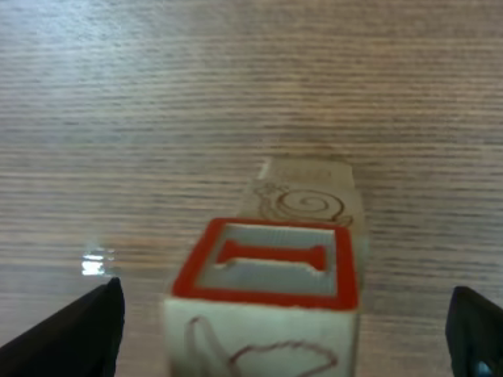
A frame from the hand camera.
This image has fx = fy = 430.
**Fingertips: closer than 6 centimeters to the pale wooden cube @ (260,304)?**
yes

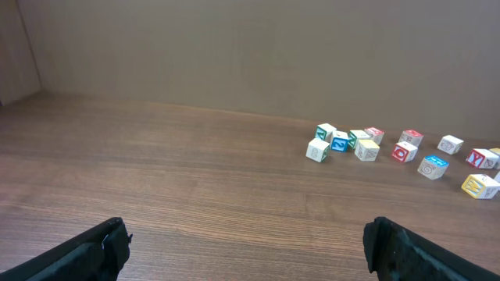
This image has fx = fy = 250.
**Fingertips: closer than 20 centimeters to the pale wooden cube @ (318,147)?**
no

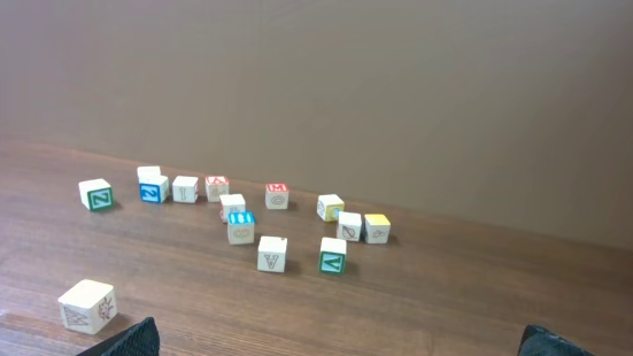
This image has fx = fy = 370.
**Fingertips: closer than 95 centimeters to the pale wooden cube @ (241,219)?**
yes

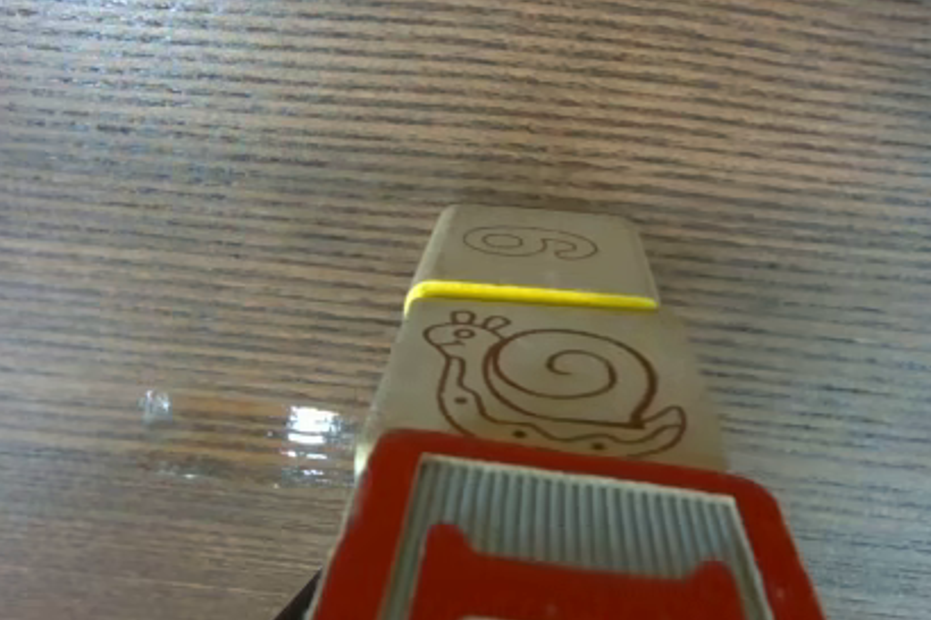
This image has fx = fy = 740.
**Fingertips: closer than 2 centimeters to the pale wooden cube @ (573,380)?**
no

